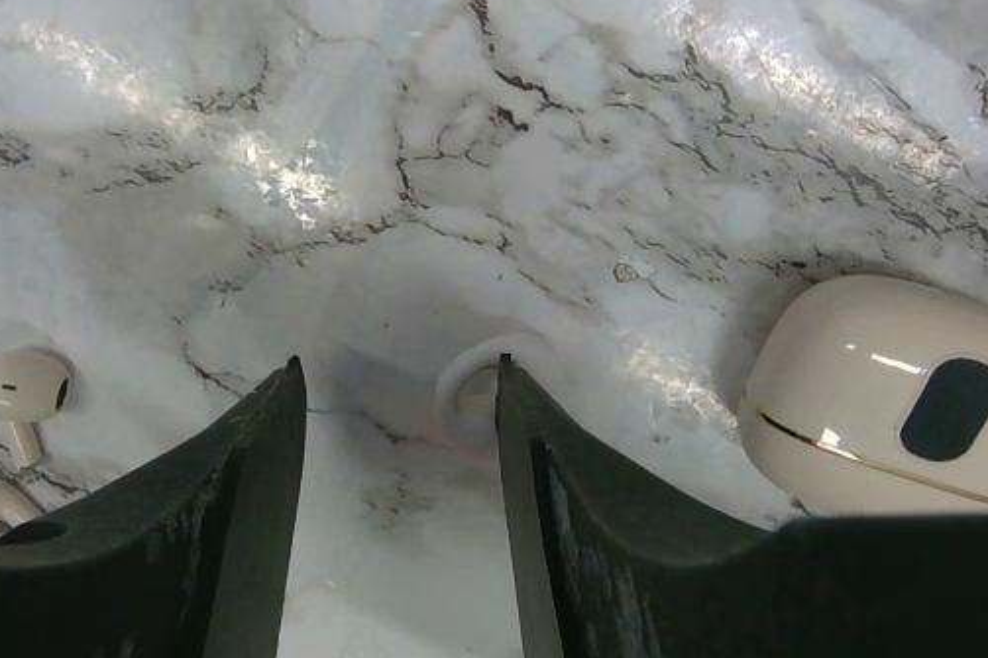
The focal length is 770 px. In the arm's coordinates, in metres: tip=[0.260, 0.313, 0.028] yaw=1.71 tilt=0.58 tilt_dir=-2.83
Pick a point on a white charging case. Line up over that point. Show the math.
White charging case: pixel (894, 395)
Spot straight below the gripper: (410, 360)
Error right in the image ≈ 0.087 m
Error up in the image ≈ 0.006 m, ignoring height (the point only appears below the landing spot because of the viewpoint)
Image right, in the arm's axes = (cos(yaw), sin(yaw)) = (cos(1.71), sin(1.71)) = (-0.139, 0.990)
Image up, in the arm's axes = (-sin(yaw), cos(yaw)) = (-0.990, -0.139)
Move = error right × image right + error up × image up = 0.087 × (-0.139, 0.990) + 0.006 × (-0.990, -0.139) = (-0.018, 0.085) m
New position = tip + move = (0.260, 0.313) + (-0.018, 0.085) = (0.242, 0.398) m
Length of the move = √((-0.018)² + 0.085²) = 0.087 m
Lined up before the move (within 0.02 m)? 0.087 ≥ 0.02, so no
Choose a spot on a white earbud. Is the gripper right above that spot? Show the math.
White earbud: pixel (22, 385)
Spot straight below the gripper: (410, 360)
Error right in the image ≈ -0.081 m
Error up in the image ≈ -0.004 m
Image right, in the arm's axes = (cos(yaw), sin(yaw)) = (cos(1.71), sin(1.71)) = (-0.139, 0.990)
Image up, in the arm's axes = (-sin(yaw), cos(yaw)) = (-0.990, -0.139)
Move = error right × image right + error up × image up = -0.081 × (-0.139, 0.990) + (-0.004) × (-0.990, -0.139) = (0.015, -0.080) m
New position = tip + move = (0.260, 0.313) + (0.015, -0.080) = (0.275, 0.233) m
Length of the move = √(0.015² + (-0.080)²) = 0.081 m
Lined up (within 0.02 m)? 0.081 ≥ 0.02, so no
